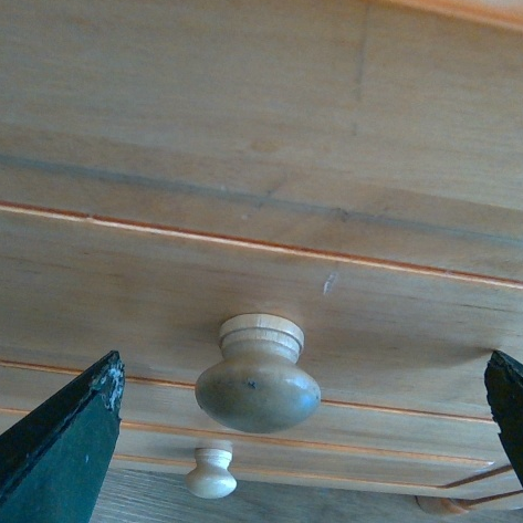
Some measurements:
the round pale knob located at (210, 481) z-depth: 20.4 cm.
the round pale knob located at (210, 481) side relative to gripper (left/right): Left.
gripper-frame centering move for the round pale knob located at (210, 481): Left 3.2 cm, then down 12.1 cm.
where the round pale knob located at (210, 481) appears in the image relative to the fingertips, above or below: Below.
